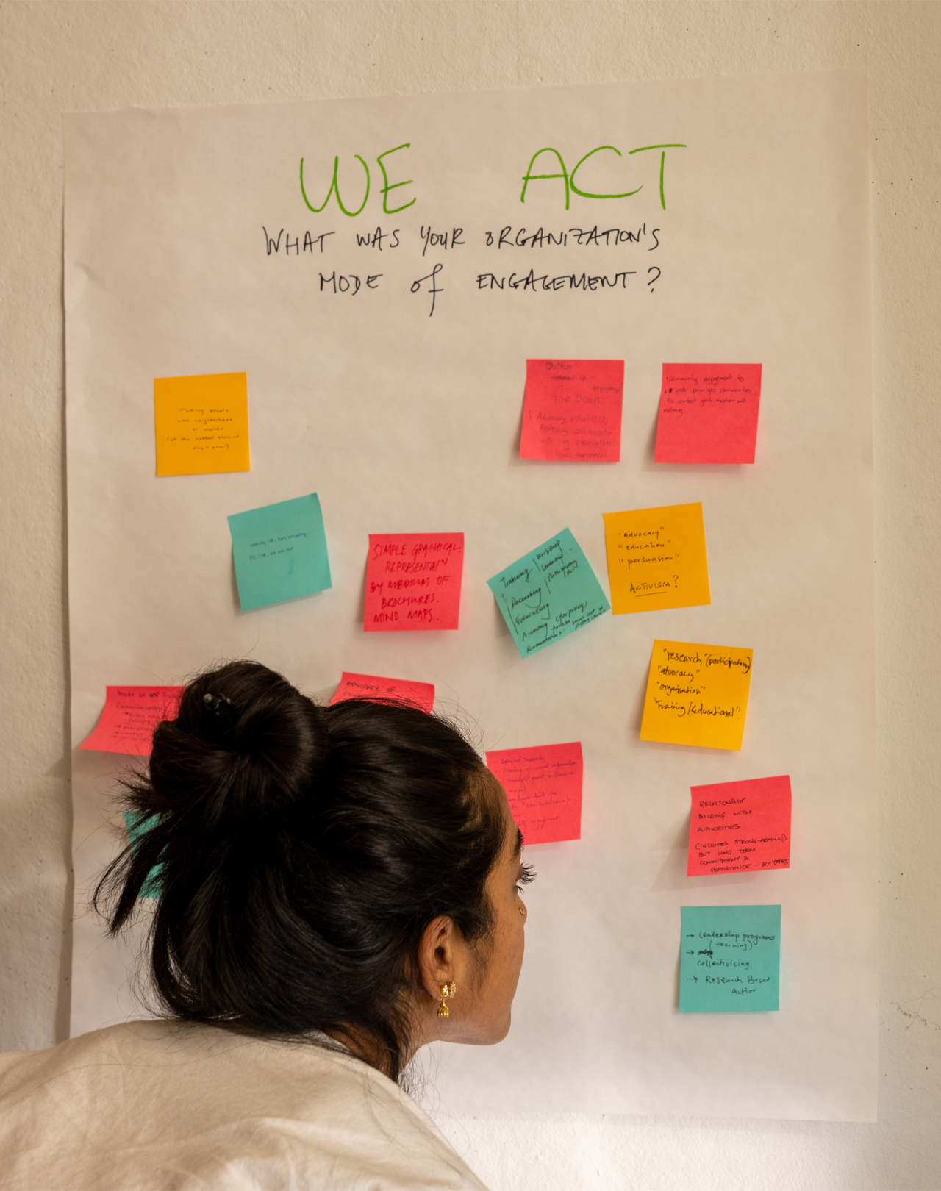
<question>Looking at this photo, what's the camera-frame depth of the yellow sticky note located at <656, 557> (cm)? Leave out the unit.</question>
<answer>95.2</answer>
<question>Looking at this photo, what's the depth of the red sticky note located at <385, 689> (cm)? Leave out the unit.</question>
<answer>97.6</answer>
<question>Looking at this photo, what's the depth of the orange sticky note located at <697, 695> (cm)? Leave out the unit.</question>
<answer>94.9</answer>
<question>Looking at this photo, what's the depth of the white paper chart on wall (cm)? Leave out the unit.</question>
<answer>96.4</answer>
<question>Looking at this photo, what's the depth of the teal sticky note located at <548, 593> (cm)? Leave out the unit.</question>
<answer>95.9</answer>
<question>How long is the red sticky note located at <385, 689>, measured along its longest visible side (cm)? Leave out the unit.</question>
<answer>7.4</answer>
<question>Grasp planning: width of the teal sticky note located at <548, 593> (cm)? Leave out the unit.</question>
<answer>8.1</answer>
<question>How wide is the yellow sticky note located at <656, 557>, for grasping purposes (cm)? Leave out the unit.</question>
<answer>8.0</answer>
